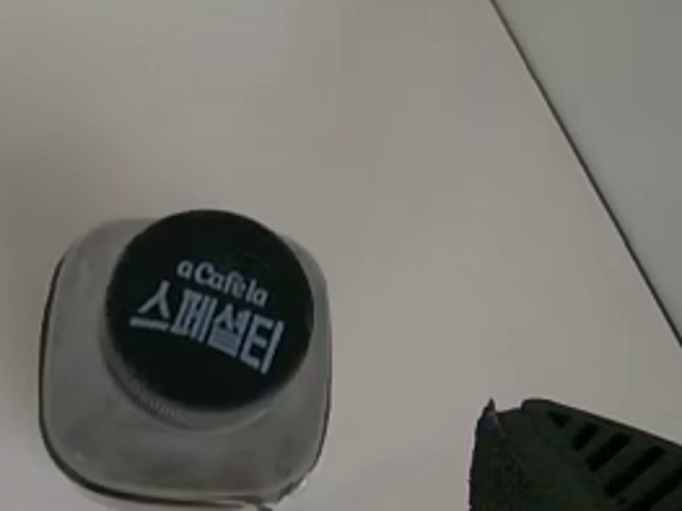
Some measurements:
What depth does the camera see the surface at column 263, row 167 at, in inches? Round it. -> roughly 15 inches
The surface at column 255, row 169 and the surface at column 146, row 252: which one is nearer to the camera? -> the surface at column 146, row 252
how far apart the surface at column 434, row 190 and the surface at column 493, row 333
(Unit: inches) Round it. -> roughly 2 inches
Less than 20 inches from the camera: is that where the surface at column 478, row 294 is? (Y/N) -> Y
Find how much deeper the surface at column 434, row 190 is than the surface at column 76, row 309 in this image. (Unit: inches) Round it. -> roughly 7 inches
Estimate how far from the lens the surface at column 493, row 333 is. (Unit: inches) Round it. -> roughly 15 inches
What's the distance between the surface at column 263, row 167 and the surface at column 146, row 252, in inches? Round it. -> roughly 7 inches
